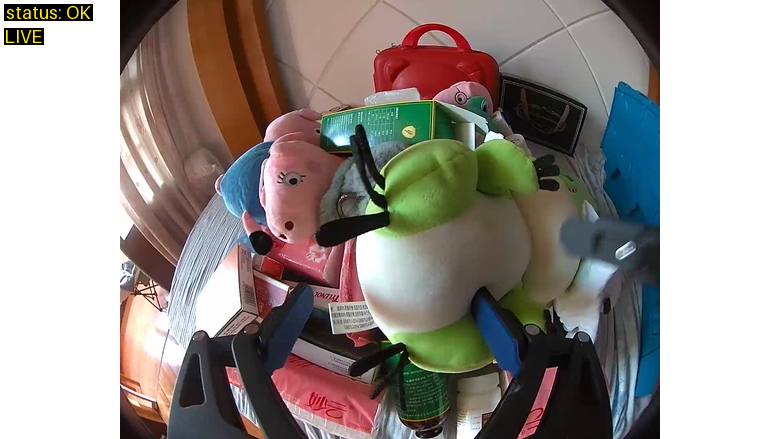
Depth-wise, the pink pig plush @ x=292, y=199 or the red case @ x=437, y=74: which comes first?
pink pig plush
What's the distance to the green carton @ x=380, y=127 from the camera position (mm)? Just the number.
172
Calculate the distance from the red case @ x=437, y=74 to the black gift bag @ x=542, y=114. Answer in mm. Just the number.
308
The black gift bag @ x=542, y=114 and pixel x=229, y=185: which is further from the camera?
black gift bag @ x=542, y=114
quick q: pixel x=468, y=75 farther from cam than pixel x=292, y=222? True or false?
true
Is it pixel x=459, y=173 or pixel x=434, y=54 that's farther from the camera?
pixel x=434, y=54
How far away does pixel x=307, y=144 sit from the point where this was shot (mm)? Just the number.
169
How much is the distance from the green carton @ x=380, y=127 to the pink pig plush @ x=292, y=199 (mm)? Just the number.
99
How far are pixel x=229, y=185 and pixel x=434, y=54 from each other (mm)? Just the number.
436
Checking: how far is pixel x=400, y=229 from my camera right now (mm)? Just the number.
90
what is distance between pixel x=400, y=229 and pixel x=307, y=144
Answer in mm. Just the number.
136
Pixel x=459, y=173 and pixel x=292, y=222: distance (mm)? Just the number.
129
